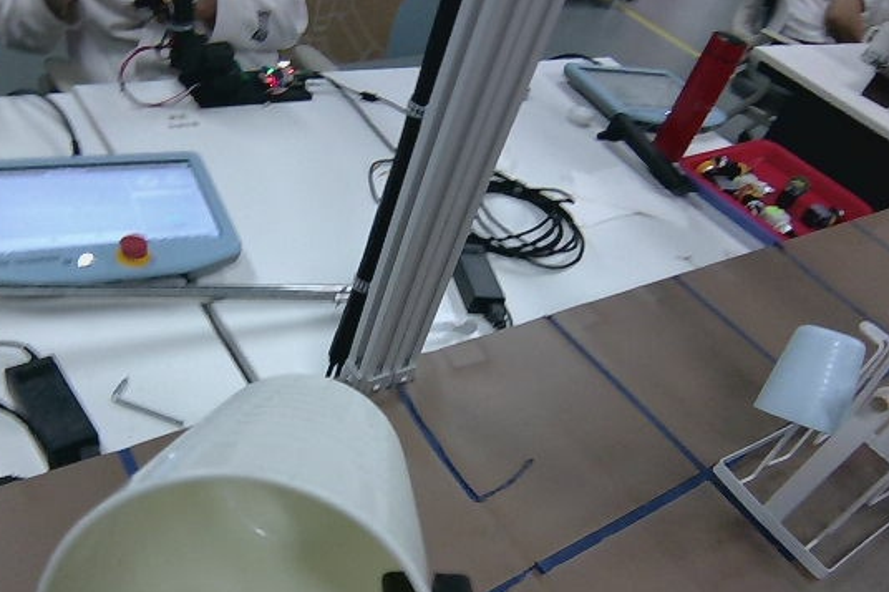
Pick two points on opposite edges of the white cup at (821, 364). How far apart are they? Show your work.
Actual size ≈ 8.9 cm
Edges: (793, 421), (838, 332)
Apparent size = √((838 − 793)² + (421 − 332)²) = 100 px
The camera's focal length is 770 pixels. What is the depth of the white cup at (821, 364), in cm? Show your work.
Distance = focal length × actual size / apparent size = 770 × 8.9 / 100 = 68.5 cm
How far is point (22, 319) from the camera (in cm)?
77.2
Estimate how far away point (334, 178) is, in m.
1.109
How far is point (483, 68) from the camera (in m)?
0.495
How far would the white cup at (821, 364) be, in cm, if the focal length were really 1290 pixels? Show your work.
Distance = focal length × actual size / apparent size = 1290 × 8.9 / 100 = 114.8 cm
